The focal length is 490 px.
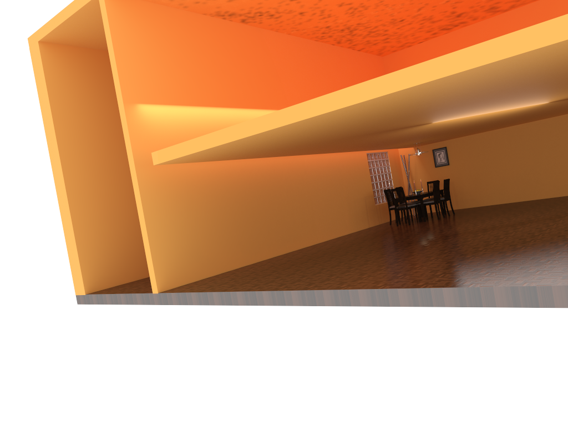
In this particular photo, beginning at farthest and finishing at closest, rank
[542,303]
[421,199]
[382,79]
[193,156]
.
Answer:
[421,199] > [193,156] > [382,79] > [542,303]

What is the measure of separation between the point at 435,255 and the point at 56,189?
6153 millimetres

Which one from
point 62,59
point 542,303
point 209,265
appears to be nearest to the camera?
point 542,303

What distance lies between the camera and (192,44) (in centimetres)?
782

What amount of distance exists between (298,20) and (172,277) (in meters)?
5.28

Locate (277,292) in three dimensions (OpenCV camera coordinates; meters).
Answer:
(-0.07, 0.87, 5.39)

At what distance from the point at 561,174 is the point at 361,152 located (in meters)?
4.29

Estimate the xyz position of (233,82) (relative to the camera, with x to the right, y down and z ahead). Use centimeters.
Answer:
(-86, -224, 844)

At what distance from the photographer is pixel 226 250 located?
7862 mm

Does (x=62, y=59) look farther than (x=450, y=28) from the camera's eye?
No

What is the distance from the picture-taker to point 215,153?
20.9 ft

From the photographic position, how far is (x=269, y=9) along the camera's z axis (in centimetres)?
833

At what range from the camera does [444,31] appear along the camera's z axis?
11.5 metres

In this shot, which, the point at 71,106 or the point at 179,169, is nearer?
the point at 179,169

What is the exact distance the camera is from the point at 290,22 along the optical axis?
9142 millimetres

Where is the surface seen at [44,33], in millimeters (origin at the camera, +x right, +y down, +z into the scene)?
(-3806, -2854, 7823)

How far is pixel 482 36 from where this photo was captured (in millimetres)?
11201

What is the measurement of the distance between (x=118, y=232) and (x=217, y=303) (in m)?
3.47

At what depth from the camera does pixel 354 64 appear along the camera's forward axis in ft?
38.2

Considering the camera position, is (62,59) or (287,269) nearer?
(287,269)

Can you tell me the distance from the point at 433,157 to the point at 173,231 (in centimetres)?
763

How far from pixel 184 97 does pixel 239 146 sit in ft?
6.72

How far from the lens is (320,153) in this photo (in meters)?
9.41
